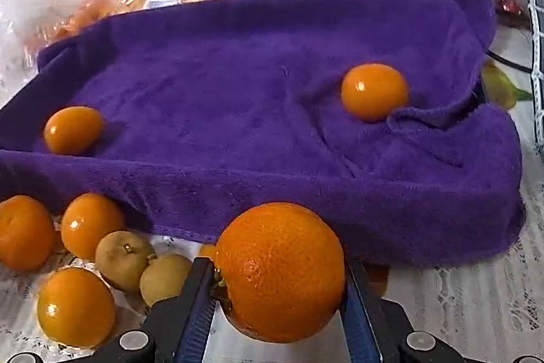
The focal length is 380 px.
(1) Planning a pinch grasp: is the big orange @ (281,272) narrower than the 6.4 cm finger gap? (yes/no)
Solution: yes
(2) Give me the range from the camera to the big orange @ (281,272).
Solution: about 4.0 in
